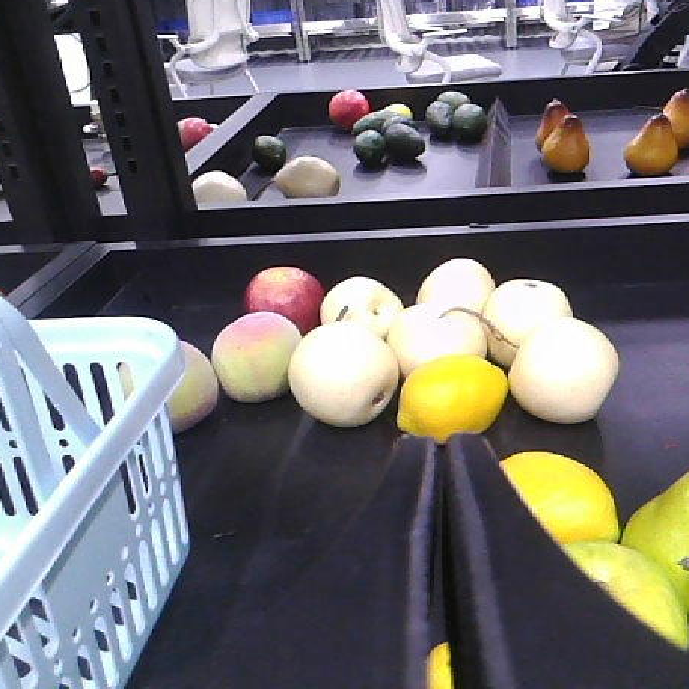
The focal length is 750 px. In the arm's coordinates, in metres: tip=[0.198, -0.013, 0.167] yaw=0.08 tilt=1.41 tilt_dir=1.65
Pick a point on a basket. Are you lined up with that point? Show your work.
Basket: at (71, 526)
Going straight down, the gripper lands: below the picture
Error right in the picture: about -0.146 m
Error up in the picture: about 0.132 m
Picture right, in the arm's axes = (cos(yaw), sin(yaw)) = (cos(0.08), sin(0.08)) = (0.997, 0.080)
Picture up, in the arm's axes = (-sin(yaw), cos(yaw)) = (-0.080, 0.997)
Move = error right * picture right + error up * picture up = -0.146 * (0.997, 0.080) + 0.132 * (-0.080, 0.997) = (-0.156, 0.120) m
Goal = tip + move = (0.198, -0.013) + (-0.156, 0.120) = (0.042, 0.107) m
Distance to move = sqrt((-0.156)^2 + 0.120^2) = 0.197 m
Lined up (within 0.02 m)? 0.197 >= 0.02, so no
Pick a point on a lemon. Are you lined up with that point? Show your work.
Lemon: at (454, 394)
Going straight down, the gripper lands: below the picture
Error right in the picture: about 0.017 m
Error up in the picture: about 0.349 m
Picture right, in the arm's axes = (cos(yaw), sin(yaw)) = (cos(0.08), sin(0.08)) = (0.997, 0.080)
Picture up, in the arm's axes = (-sin(yaw), cos(yaw)) = (-0.080, 0.997)
Move = error right * picture right + error up * picture up = 0.017 * (0.997, 0.080) + 0.349 * (-0.080, 0.997) = (-0.011, 0.349) m
Goal = tip + move = (0.198, -0.013) + (-0.011, 0.349) = (0.187, 0.336) m
Distance to move = sqrt((-0.011)^2 + 0.349^2) = 0.349 m
Lined up (within 0.02 m)? 0.349 >= 0.02, so no
